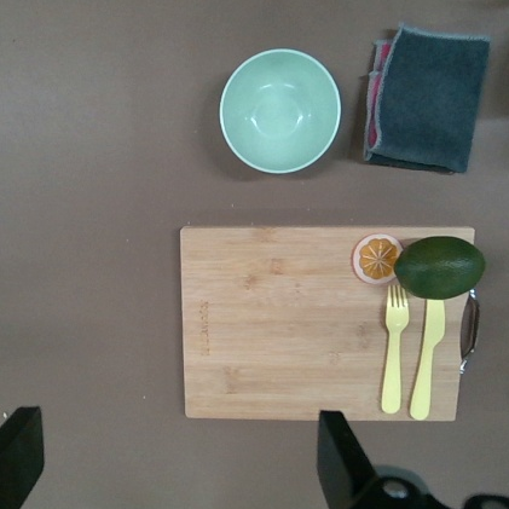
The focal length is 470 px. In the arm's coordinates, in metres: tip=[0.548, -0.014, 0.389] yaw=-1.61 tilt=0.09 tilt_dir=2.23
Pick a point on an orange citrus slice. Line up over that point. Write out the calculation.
Orange citrus slice: at (375, 254)
Spot straight below the gripper: (224, 246)
Offset right in the image ~ 0.169 m
Offset up in the image ~ -0.008 m
Image right, in the arm's axes = (cos(yaw), sin(yaw)) = (cos(-1.61), sin(-1.61)) = (-0.039, -0.999)
Image up, in the arm's axes = (-sin(yaw), cos(yaw)) = (0.999, -0.039)
Move = offset right * image right + offset up * image up = 0.169 * (-0.039, -0.999) + (-0.008) * (0.999, -0.039) = (-0.015, -0.169) m
Target = tip + move = (0.548, -0.014) + (-0.015, -0.169) = (0.533, -0.183) m
Length of the move = sqrt((-0.015)**2 + (-0.169)**2) = 0.170 m
Lined up to begin with (within 0.02 m)? 0.170 >= 0.02, so no
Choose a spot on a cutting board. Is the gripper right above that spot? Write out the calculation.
Cutting board: at (287, 334)
Spot straight below the gripper: (224, 246)
Offset right in the image ~ 0.073 m
Offset up in the image ~ -0.105 m
Image right, in the arm's axes = (cos(yaw), sin(yaw)) = (cos(-1.61), sin(-1.61)) = (-0.039, -0.999)
Image up, in the arm's axes = (-sin(yaw), cos(yaw)) = (0.999, -0.039)
Move = offset right * image right + offset up * image up = 0.073 * (-0.039, -0.999) + (-0.105) * (0.999, -0.039) = (-0.108, -0.069) m
Target = tip + move = (0.548, -0.014) + (-0.108, -0.069) = (0.440, -0.083) m
Length of the move = sqrt((-0.108)**2 + (-0.069)**2) = 0.128 m
Lined up (within 0.02 m)? 0.128 >= 0.02, so no
